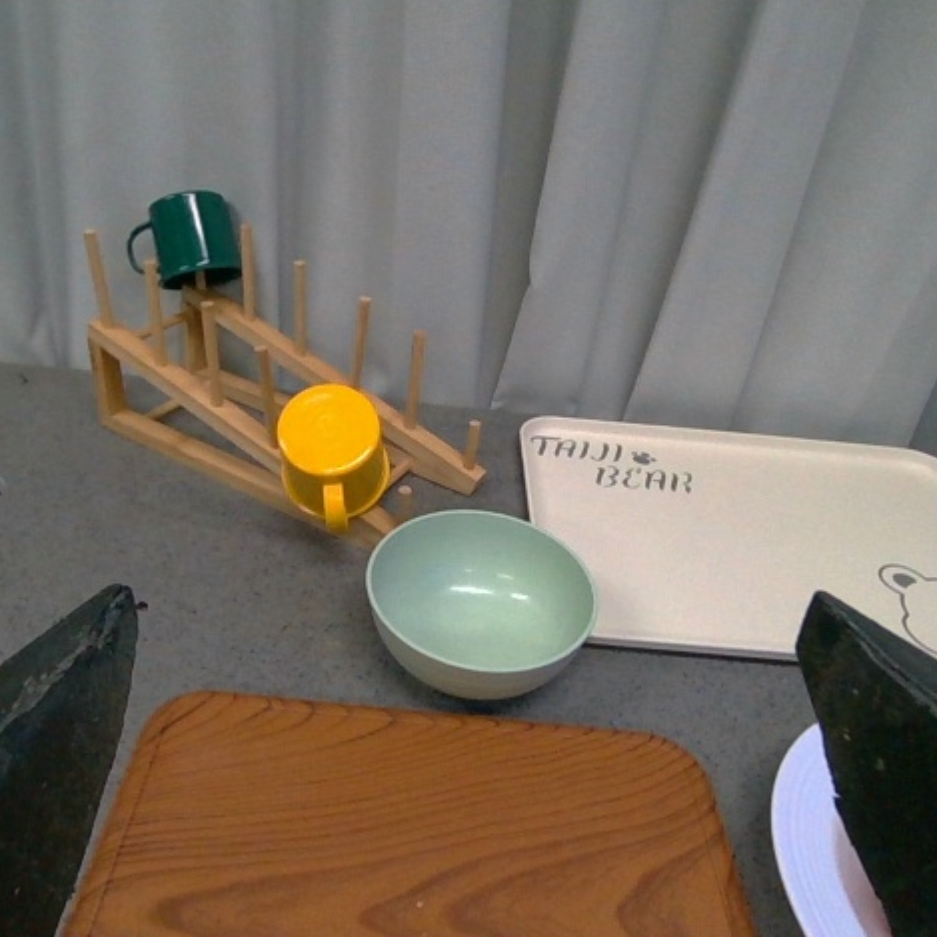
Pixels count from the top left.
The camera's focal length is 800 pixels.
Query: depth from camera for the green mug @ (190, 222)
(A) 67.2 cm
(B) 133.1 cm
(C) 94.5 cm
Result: A
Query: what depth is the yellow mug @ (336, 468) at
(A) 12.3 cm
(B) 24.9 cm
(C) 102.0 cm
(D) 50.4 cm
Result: D
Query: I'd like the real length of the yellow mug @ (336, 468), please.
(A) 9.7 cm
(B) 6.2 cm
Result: A
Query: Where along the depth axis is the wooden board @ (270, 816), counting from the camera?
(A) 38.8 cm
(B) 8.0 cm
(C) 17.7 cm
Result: A
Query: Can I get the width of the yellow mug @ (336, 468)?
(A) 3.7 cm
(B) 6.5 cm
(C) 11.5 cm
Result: B
